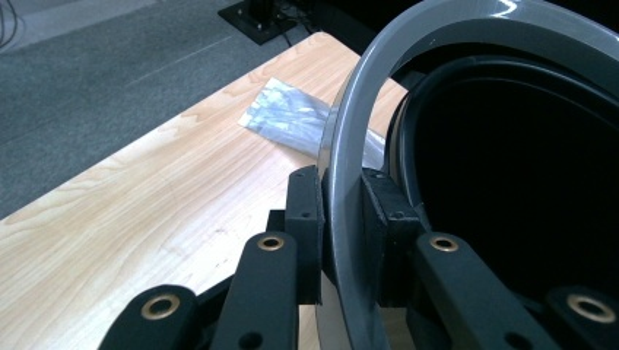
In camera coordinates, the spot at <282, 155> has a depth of 0.47 m.
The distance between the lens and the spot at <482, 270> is 0.06 m.
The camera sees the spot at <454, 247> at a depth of 0.07 m.
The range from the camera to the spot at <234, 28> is 1.58 m.
